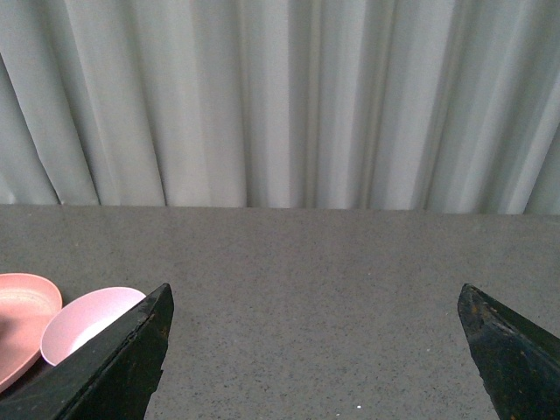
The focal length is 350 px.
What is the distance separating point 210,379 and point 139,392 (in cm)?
34.9

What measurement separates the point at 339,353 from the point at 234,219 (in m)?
0.359

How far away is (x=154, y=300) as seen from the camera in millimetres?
88

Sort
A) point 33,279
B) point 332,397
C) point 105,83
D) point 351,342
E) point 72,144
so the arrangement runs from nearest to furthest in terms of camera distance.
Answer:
1. point 332,397
2. point 351,342
3. point 33,279
4. point 105,83
5. point 72,144

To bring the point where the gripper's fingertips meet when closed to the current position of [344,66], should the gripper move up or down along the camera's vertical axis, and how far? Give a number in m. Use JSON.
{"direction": "up", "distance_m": 0.287}

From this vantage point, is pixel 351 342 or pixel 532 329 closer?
pixel 532 329

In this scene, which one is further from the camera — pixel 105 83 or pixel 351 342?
pixel 105 83

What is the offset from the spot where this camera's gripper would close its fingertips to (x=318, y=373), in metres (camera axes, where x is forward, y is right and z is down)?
(0.299, 0.036, 0.161)

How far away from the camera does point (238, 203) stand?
2.450 feet

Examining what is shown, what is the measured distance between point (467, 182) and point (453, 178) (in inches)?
1.12

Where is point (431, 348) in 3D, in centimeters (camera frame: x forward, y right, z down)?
(42.7, 18.7, 16.6)

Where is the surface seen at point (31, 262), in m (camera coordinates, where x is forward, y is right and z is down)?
(0.587, -0.424, 0.083)

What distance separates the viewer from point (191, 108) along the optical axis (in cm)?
63.3

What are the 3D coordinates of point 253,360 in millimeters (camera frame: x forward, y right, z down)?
(416, -33, 175)

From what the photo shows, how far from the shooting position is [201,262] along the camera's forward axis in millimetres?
578

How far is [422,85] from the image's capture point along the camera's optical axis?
2.038 feet

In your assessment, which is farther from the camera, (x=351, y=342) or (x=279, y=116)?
(x=279, y=116)

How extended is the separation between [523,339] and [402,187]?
690mm

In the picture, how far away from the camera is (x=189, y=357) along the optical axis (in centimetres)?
42.0

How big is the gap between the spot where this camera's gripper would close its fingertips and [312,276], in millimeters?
452

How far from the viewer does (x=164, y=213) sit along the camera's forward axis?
0.723 meters

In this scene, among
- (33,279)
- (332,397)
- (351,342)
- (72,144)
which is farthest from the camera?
(72,144)

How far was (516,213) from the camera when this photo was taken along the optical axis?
0.724m

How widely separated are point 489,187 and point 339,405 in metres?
0.590

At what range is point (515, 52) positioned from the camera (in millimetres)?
575

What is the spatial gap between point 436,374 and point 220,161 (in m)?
0.506

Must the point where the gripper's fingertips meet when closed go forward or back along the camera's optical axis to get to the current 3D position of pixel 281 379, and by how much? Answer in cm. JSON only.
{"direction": "forward", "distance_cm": 29.3}
